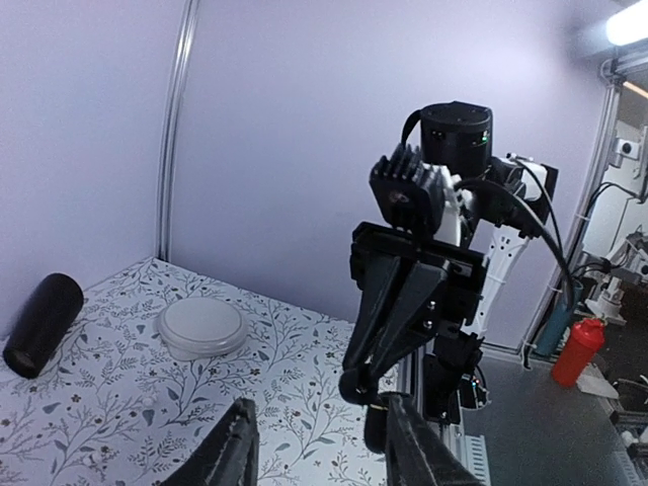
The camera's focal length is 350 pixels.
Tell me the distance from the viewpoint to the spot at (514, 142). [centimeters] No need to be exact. 64
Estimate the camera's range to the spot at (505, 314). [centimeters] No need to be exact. 75
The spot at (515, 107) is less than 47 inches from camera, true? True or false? True
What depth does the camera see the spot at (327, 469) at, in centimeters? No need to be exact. 41
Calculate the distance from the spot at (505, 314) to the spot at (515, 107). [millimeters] 485
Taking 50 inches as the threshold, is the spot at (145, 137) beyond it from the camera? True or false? False
